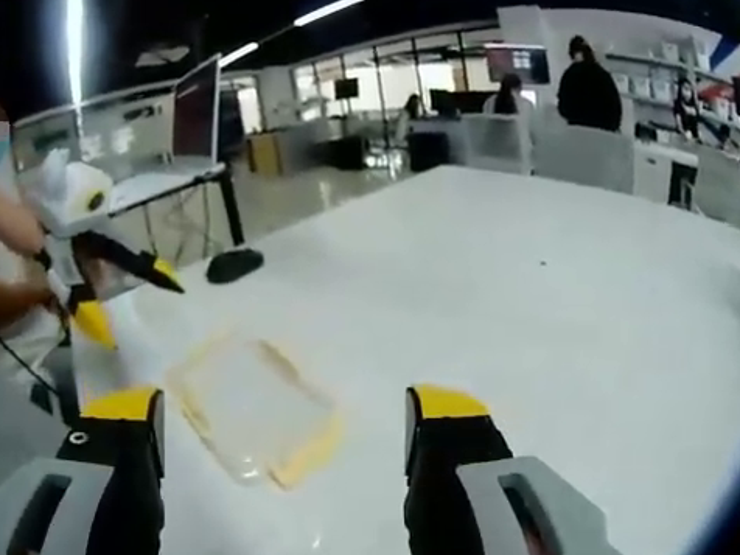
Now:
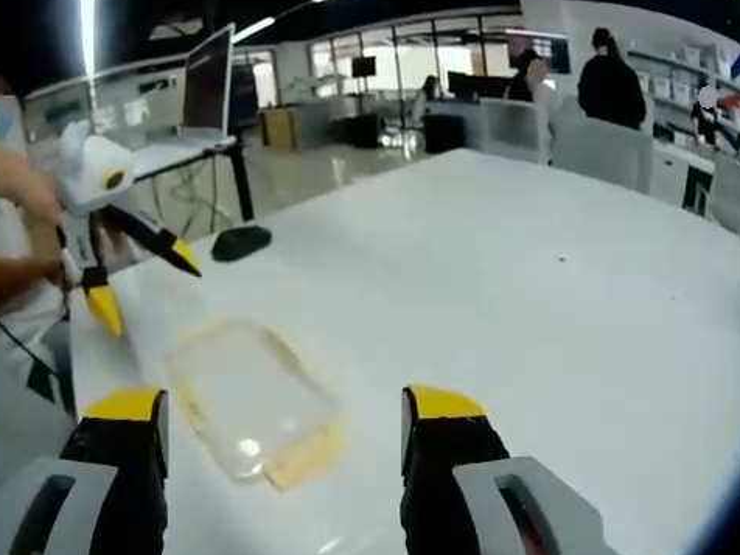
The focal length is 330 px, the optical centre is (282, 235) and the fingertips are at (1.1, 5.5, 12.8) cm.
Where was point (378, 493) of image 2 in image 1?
[379, 492]
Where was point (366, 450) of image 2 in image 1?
[364, 450]
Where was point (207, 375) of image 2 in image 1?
[209, 385]
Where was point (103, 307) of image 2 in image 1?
[92, 320]
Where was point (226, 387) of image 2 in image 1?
[227, 397]
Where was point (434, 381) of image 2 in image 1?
[437, 381]
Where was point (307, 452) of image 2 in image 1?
[307, 454]
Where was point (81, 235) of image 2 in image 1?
[66, 256]
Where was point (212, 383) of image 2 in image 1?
[213, 392]
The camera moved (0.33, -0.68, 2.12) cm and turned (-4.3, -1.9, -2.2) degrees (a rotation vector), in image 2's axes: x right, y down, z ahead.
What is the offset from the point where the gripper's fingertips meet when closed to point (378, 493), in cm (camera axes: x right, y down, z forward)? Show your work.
Match in image 1: (379, 492)
Lens distortion: too large to triangulate
Estimated depth ≈ 16.4 cm
Right of the camera ≈ 6.4 cm
Down from the camera ≈ 17.3 cm
Offset = (right, down, depth) − fingertips = (6.4, 17.3, 16.4) − (1.1, 5.5, 12.8) = (5.3, 11.8, 3.6) cm
Between the fingers? no
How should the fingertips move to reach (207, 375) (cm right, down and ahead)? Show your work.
Match in image 1: (209, 385)
Lens distortion: too large to triangulate
Estimated depth ≈ 29.1 cm
Right of the camera ≈ -7.2 cm
Down from the camera ≈ 13.4 cm
Offset = (right, down, depth) − fingertips = (-7.2, 13.4, 29.1) − (1.1, 5.5, 12.8) = (-8.3, 7.9, 16.3) cm
Between the fingers? no
